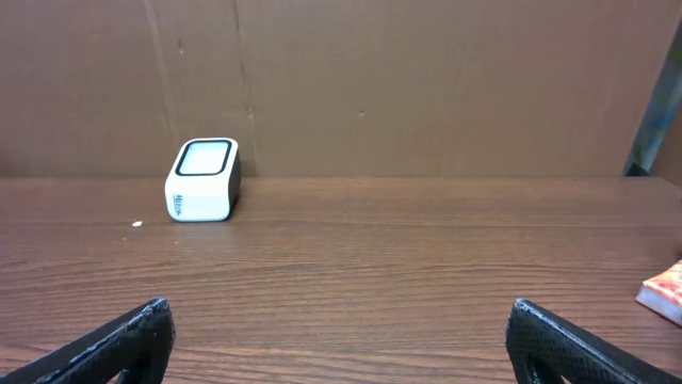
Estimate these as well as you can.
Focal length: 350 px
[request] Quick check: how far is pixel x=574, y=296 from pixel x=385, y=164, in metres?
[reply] Roughly 0.353m.
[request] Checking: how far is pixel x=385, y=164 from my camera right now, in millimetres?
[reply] 628mm.
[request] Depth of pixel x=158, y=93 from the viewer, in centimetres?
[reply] Looks like 59.2cm.
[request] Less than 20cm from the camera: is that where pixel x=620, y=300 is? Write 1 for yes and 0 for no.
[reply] 0
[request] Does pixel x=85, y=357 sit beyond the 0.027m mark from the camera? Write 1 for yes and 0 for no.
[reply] 1
